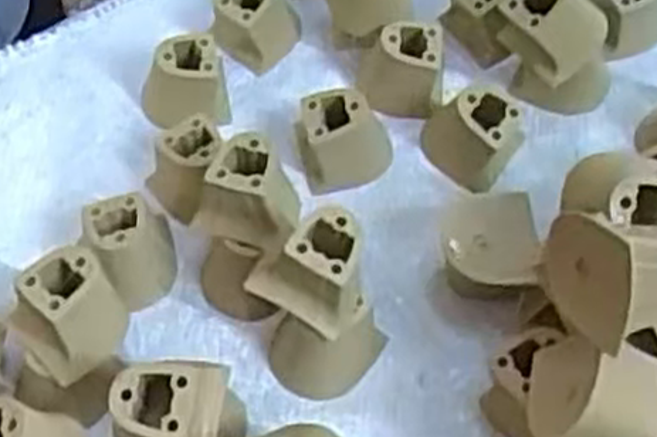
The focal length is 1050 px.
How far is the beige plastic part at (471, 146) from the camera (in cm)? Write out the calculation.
Opposite edges: (505, 95), (443, 174)
Real span ≈ 4.9 cm
Apparent span = √((505 − 443)² + (174 − 95)²) = 100 px
Depth = focal length × real span ÷ apparent span = 1050 × 4.9 ÷ 100 = 51.5 cm
